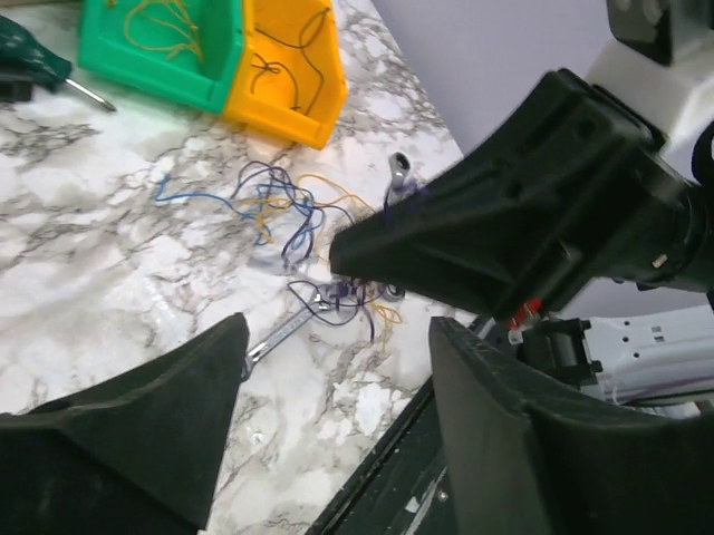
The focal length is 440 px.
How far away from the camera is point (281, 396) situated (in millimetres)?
388

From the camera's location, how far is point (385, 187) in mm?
590

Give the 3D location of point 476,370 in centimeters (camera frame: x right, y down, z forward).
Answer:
(2.5, 2.1, 9.5)

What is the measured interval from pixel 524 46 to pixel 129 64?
0.56 meters

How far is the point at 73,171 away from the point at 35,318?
4.75 inches

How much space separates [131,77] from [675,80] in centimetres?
38.1

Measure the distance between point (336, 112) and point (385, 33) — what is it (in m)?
0.36

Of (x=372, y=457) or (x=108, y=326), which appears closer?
(x=108, y=326)

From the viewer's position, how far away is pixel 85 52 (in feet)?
1.11

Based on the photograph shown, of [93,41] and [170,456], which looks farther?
[93,41]

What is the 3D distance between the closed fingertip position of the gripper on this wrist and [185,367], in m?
0.06

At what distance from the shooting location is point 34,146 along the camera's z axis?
327mm

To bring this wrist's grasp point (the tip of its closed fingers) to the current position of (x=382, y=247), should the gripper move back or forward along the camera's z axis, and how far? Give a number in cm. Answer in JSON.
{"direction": "forward", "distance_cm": 3.8}

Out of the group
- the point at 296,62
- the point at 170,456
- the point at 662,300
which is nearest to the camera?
the point at 170,456

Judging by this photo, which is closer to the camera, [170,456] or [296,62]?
[170,456]

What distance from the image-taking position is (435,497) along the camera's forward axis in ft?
1.51

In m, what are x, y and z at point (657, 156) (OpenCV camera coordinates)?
(0.109, -0.043, 0.158)

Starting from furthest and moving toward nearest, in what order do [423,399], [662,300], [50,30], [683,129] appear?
[662,300]
[423,399]
[50,30]
[683,129]

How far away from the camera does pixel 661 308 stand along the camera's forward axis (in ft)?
2.32

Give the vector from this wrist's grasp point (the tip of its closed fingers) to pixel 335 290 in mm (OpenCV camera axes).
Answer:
(-20, 0, 318)

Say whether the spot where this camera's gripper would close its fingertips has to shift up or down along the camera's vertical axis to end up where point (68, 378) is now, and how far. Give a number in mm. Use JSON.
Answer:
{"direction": "down", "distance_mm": 53}

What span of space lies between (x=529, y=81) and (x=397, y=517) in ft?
2.09

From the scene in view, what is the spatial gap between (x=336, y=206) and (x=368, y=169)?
9.5cm

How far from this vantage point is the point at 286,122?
0.46 meters

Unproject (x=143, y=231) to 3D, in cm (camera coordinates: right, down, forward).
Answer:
(-17.9, -3.4, 35.9)

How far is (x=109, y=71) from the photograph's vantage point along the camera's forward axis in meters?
0.35

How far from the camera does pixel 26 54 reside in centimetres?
32.1
